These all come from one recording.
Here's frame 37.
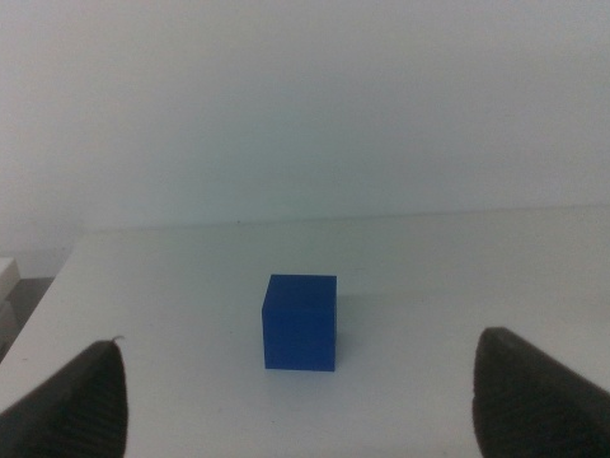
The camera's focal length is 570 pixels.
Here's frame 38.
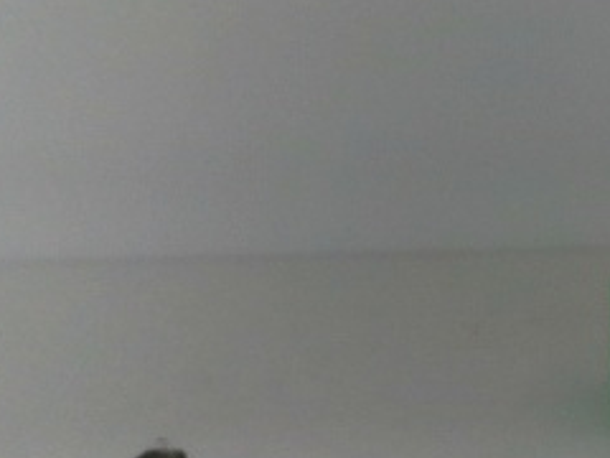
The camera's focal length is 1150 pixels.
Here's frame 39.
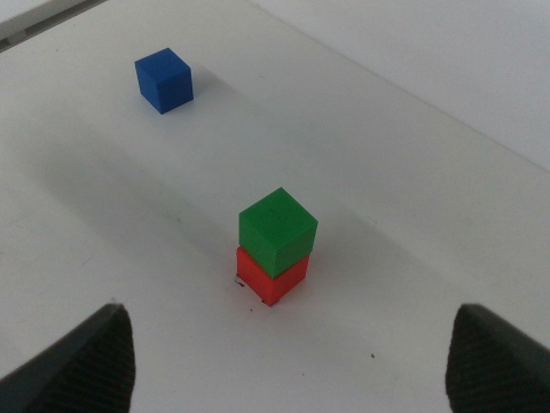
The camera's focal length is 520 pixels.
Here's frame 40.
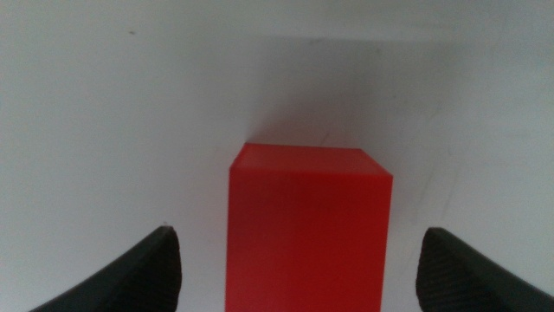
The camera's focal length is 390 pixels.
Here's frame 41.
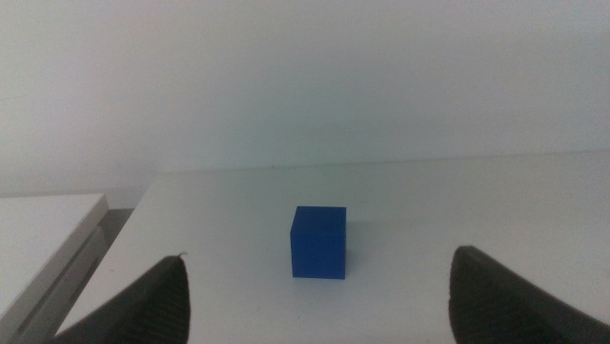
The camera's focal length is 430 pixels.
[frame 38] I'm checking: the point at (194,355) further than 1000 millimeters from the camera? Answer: no
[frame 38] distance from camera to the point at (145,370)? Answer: The camera depth at the point at (145,370) is 552 millimeters.
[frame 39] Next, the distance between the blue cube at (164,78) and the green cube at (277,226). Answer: In the real scene, the blue cube at (164,78) and the green cube at (277,226) are separated by 280 millimeters, point to point.
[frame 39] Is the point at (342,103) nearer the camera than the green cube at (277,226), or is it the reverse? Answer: Checking the point at (342,103) against the green cube at (277,226), the one with less depth is the green cube at (277,226).
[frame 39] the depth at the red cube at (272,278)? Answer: The z-distance from the camera to the red cube at (272,278) is 468 millimeters.
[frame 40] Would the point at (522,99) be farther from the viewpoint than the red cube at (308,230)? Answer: yes
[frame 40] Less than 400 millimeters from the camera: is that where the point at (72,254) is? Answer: yes
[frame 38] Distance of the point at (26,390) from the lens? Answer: The depth of the point at (26,390) is 545 millimeters.
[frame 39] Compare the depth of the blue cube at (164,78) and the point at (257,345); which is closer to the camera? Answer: Of the point at (257,345) and the blue cube at (164,78), the one nearer the lens is the point at (257,345).
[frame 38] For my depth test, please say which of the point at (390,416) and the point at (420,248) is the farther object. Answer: Between the point at (390,416) and the point at (420,248), the more distant from the lens is the point at (420,248).
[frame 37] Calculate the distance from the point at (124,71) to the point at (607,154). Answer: The estimated distance from the point at (607,154) to the point at (124,71) is 508 millimeters.
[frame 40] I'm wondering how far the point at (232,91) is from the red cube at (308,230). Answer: Measured in 3D, the distance from the red cube at (308,230) to the point at (232,91) is 68 millimeters.
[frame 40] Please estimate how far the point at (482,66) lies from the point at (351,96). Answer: The distance of the point at (482,66) from the point at (351,96) is about 52 millimeters.
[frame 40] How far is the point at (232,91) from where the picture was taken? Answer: Along the camera's viewing axis, the point at (232,91) is 158 millimeters out.
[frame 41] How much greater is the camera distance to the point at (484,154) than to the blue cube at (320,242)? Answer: The distance from the camera to the point at (484,154) minus the distance to the blue cube at (320,242) comes out to 245 millimeters.
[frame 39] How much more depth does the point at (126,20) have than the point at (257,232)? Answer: Measured from the camera, the point at (126,20) sits behind the point at (257,232) by 314 millimeters.
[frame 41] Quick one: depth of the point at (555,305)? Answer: The camera sees the point at (555,305) at a depth of 84 millimeters.
